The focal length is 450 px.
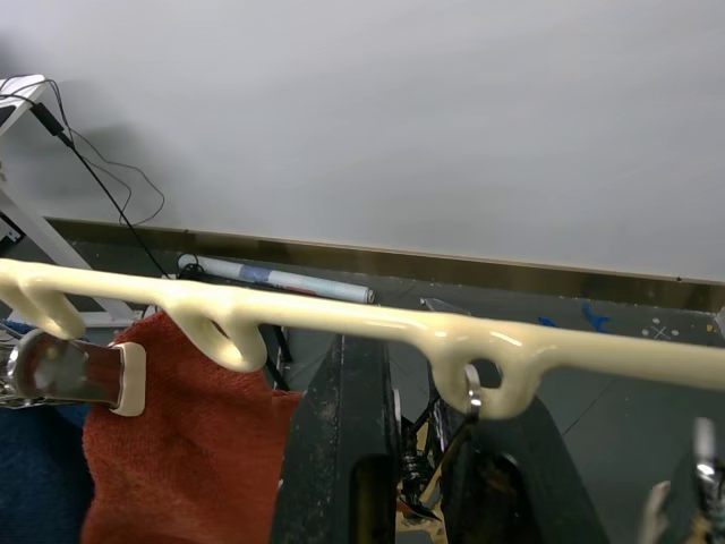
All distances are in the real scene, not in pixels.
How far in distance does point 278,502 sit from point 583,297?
3.478 ft

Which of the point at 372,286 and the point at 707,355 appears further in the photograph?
the point at 372,286

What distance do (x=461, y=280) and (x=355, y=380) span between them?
1018mm

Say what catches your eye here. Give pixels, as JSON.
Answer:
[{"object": "hanging rust red sock", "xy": [187, 452]}, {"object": "metal clip", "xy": [69, 372]}]

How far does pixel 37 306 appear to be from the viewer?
73 millimetres

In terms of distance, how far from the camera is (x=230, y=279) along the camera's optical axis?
119.0cm

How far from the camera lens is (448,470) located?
71 mm

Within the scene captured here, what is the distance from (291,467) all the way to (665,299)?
3.577 feet

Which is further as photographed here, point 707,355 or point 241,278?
point 241,278

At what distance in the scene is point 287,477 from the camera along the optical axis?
61mm

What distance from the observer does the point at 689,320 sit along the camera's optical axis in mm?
920

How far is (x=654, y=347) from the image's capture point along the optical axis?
0.211 feet

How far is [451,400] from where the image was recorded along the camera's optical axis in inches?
2.70

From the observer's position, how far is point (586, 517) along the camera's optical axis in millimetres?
59

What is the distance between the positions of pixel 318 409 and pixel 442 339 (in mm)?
22

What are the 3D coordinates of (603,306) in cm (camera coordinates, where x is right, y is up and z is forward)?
(52.7, -8.2, 96.5)

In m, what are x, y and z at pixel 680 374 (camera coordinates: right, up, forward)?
(0.046, -0.015, 0.063)

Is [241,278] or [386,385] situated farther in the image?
[241,278]
